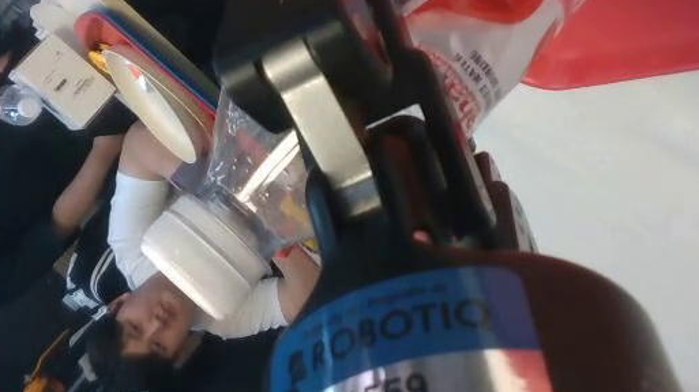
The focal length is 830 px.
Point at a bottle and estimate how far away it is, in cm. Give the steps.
Position in the image: (14, 105)
Edges: (8, 123), (22, 87)
Apparent span = √((22 − 8)² + (123 − 87)²) = 39 px
Actual span ≈ 6.6 cm
Depth = focal length × actual span / apparent span = 830 × 6.6 / 39 = 140.5 cm
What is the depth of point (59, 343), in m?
3.276
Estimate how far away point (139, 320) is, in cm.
188.1
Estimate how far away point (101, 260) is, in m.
2.181
